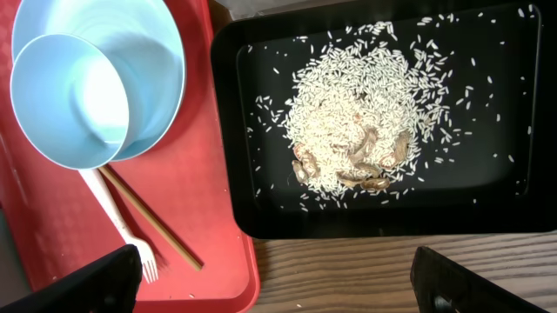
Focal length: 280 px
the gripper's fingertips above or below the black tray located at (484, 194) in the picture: below
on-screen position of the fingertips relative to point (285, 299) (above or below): above
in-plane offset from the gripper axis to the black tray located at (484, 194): right by 19 cm, down by 6 cm
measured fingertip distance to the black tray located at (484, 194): 24 cm
